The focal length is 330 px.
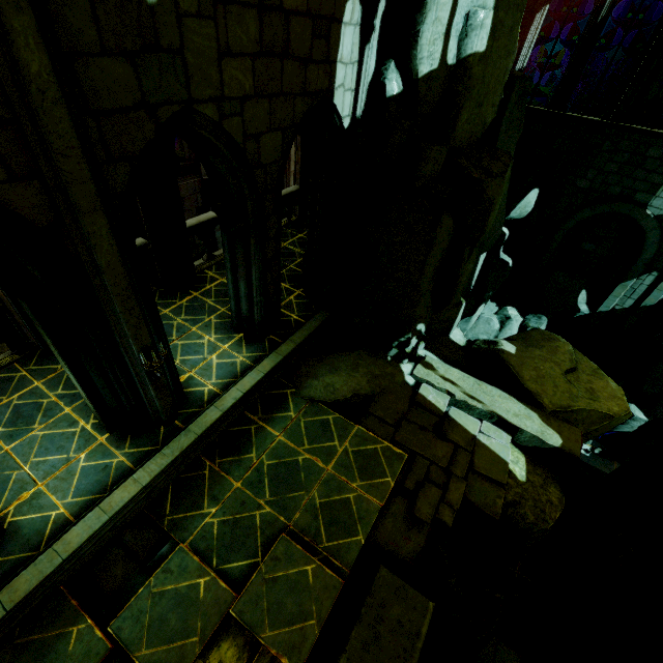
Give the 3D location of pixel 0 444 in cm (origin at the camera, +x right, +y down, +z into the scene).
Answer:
(-550, 189, 551)

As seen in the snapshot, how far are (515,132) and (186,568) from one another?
1269 cm

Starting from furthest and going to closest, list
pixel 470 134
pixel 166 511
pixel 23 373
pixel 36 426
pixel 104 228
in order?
pixel 470 134
pixel 23 373
pixel 36 426
pixel 166 511
pixel 104 228

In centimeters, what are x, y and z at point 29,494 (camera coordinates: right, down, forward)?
(-457, 247, 502)

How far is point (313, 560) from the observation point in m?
4.94

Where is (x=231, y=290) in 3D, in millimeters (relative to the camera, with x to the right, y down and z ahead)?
(-2165, -886, 7180)

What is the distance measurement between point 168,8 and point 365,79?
14.5ft

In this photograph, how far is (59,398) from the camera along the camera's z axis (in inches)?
246

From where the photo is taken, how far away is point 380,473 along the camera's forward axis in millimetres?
6160

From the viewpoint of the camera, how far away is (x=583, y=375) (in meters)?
8.34

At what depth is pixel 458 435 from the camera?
6969 millimetres

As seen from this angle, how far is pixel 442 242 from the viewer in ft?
24.4

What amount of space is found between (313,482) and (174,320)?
5097 mm

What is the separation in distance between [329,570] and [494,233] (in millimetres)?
10530

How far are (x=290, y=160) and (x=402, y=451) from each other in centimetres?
2181

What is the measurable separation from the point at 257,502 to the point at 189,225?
23.7ft

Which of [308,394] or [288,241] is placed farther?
[288,241]

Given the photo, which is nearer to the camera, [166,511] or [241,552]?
[241,552]

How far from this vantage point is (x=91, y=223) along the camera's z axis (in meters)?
3.51

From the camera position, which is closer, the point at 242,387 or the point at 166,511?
the point at 166,511

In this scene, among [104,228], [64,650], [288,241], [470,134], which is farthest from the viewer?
[288,241]

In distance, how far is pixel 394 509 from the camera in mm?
5777

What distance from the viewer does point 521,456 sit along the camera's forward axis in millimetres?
7090
